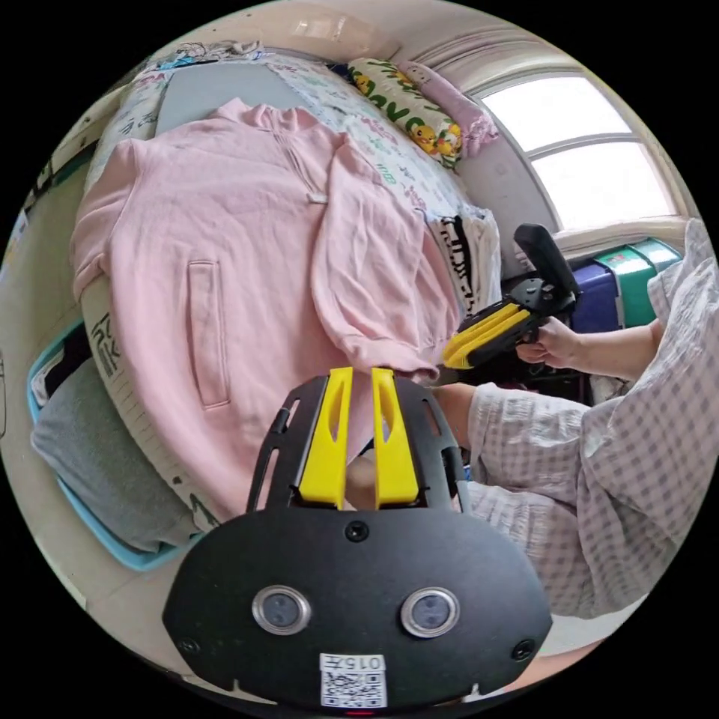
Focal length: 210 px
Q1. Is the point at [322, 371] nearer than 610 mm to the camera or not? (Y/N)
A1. Y

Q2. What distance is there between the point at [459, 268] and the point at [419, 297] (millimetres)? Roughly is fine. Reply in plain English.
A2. About 217 mm apart.

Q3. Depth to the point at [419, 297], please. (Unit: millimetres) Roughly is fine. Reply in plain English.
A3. Roughly 462 mm.

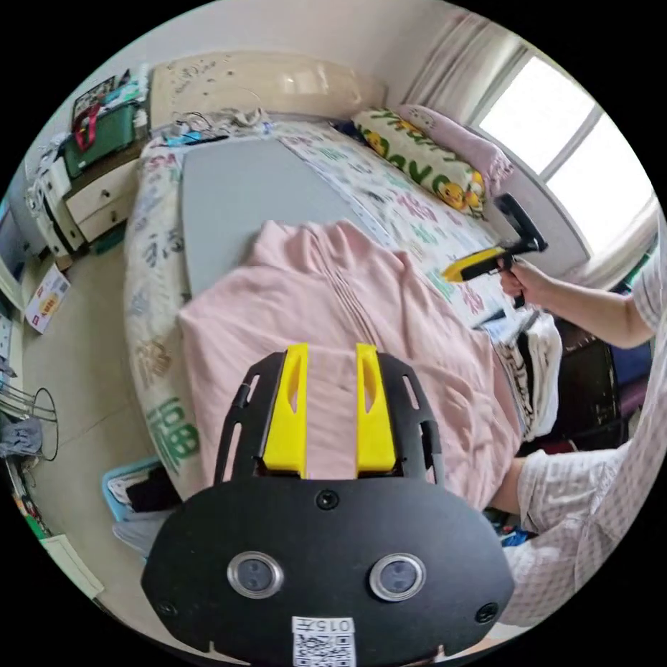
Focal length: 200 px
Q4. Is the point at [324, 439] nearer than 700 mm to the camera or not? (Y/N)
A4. Y

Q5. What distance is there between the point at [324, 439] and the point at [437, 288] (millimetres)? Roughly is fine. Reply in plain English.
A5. About 520 mm apart.

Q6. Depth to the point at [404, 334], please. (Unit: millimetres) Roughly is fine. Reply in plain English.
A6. Roughly 408 mm.

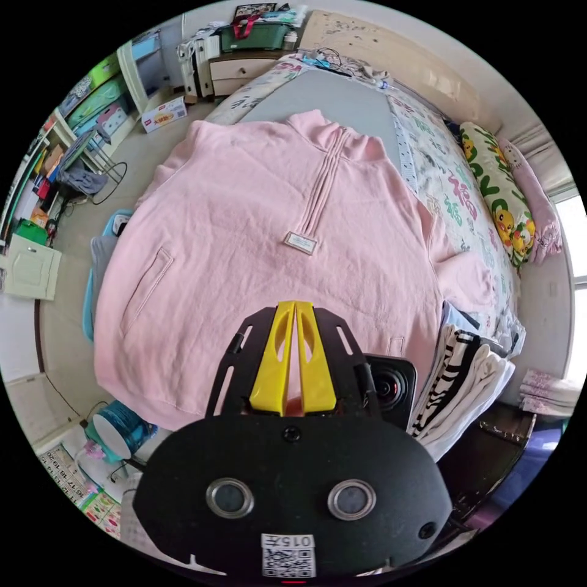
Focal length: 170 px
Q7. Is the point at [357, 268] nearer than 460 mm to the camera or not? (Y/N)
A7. Y

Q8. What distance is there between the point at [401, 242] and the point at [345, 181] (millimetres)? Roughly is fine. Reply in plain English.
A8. About 181 mm apart.

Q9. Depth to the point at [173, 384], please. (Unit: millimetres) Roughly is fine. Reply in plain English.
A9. Roughly 238 mm.

